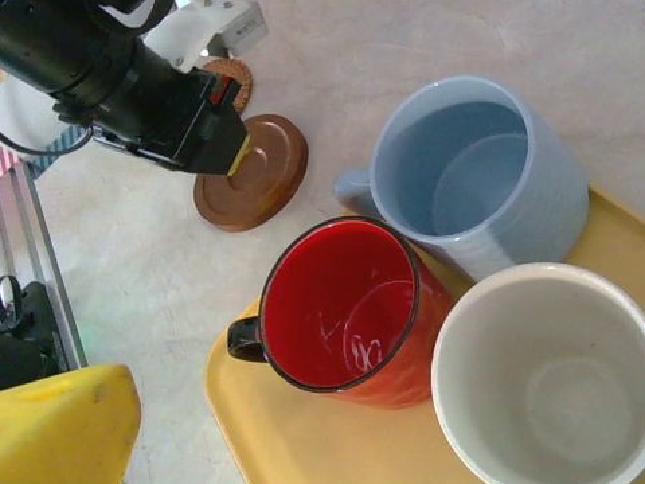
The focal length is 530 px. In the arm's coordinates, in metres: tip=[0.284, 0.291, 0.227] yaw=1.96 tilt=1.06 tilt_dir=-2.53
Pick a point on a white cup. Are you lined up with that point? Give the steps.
White cup: pixel (548, 358)
Going straight down, the gripper lands at: (539, 465)
Error right in the image ~ 0.006 m
Error up in the image ~ 0.052 m
Image right, in the arm's axes = (cos(yaw), sin(yaw)) = (cos(1.96), sin(1.96)) = (-0.379, 0.925)
Image up, in the arm's axes = (-sin(yaw), cos(yaw)) = (-0.925, -0.379)
Move = error right * image right + error up * image up = 0.006 * (-0.379, 0.925) + 0.052 * (-0.925, -0.379) = (-0.050, -0.014) m
Target = tip + move = (0.284, 0.291) + (-0.050, -0.014) = (0.234, 0.277) m
Distance to move = sqrt((-0.050)**2 + (-0.014)**2) = 0.052 m
Lined up (within 0.02 m)? 0.052 >= 0.02, so no
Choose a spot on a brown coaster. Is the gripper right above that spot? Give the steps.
Brown coaster: pixel (238, 202)
Going straight down, the gripper lands at: (539, 465)
Error right in the image ~ -0.219 m
Error up in the image ~ 0.204 m
Image right, in the arm's axes = (cos(yaw), sin(yaw)) = (cos(1.96), sin(1.96)) = (-0.379, 0.925)
Image up, in the arm's axes = (-sin(yaw), cos(yaw)) = (-0.925, -0.379)
Move = error right * image right + error up * image up = -0.219 * (-0.379, 0.925) + 0.204 * (-0.925, -0.379) = (-0.106, -0.280) m
Target = tip + move = (0.284, 0.291) + (-0.106, -0.280) = (0.178, 0.011) m
Distance to move = sqrt((-0.106)**2 + (-0.280)**2) = 0.299 m
Lined up (within 0.02 m)? 0.299 >= 0.02, so no
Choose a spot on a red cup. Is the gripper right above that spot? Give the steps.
Red cup: pixel (355, 309)
Going straight down, the gripper lands at: (539, 465)
Error right in the image ~ -0.108 m
Error up in the image ~ 0.096 m
Image right, in the arm's axes = (cos(yaw), sin(yaw)) = (cos(1.96), sin(1.96)) = (-0.379, 0.925)
Image up, in the arm's axes = (-sin(yaw), cos(yaw)) = (-0.925, -0.379)
Move = error right * image right + error up * image up = -0.108 * (-0.379, 0.925) + 0.096 * (-0.925, -0.379) = (-0.048, -0.136) m
Target = tip + move = (0.284, 0.291) + (-0.048, -0.136) = (0.236, 0.155) m
Distance to move = sqrt((-0.048)**2 + (-0.136)**2) = 0.144 m
Lined up (within 0.02 m)? 0.144 >= 0.02, so no
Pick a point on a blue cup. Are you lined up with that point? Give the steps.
Blue cup: pixel (470, 176)
Going straight down, the gripper lands at: (539, 465)
Error right in the image ~ -0.024 m
Error up in the image ~ 0.172 m
Image right, in the arm's axes = (cos(yaw), sin(yaw)) = (cos(1.96), sin(1.96)) = (-0.379, 0.925)
Image up, in the arm's axes = (-sin(yaw), cos(yaw)) = (-0.925, -0.379)
Move = error right * image right + error up * image up = -0.024 * (-0.379, 0.925) + 0.172 * (-0.925, -0.379) = (-0.150, -0.087) m
Target = tip + move = (0.284, 0.291) + (-0.150, -0.087) = (0.134, 0.204) m
Distance to move = sqrt((-0.150)**2 + (-0.087)**2) = 0.173 m
Lined up (within 0.02 m)? 0.173 >= 0.02, so no
